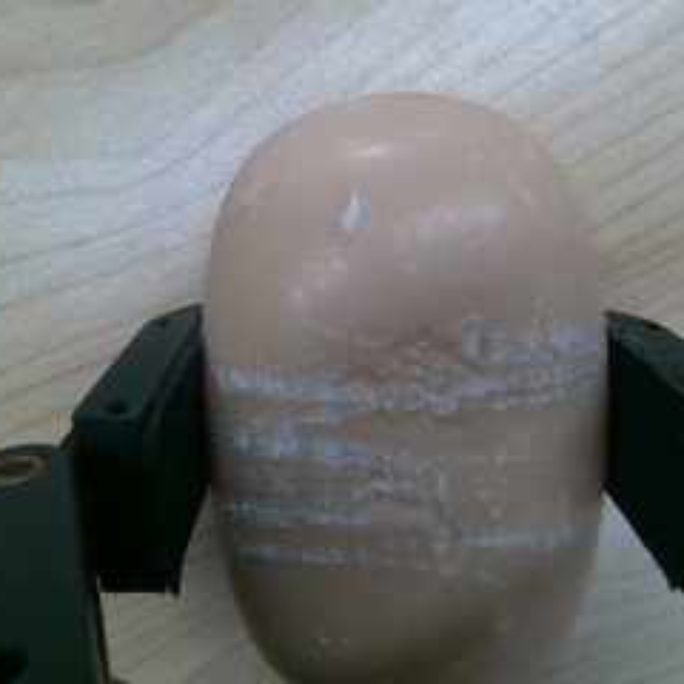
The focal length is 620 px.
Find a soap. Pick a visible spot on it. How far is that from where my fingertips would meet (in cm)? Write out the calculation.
Where the fingertips would meet: pixel (389, 383), depth ≈ 11.4 cm
Soap: pixel (406, 317), depth ≈ 6.8 cm
Forward = object depth − fingertip depth = 6.8 − 11.4 = -4.6 cm
Right of the fingertips ≈ -0.2 cm
Down from the fingertips ≈ -1.0 cm
Straight-line distance = √(forward² + right² + down²) = √((-4.6)² + (-0.2)² + (-1.0)²) = 4.7 cm
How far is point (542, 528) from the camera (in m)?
0.072
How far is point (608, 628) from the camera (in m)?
0.112
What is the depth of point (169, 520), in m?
0.072
